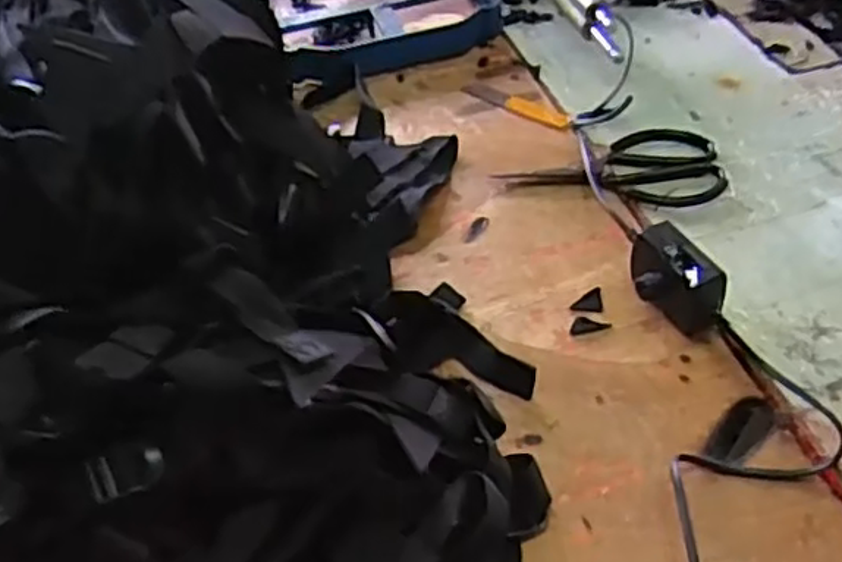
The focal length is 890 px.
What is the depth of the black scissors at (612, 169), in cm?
71.0
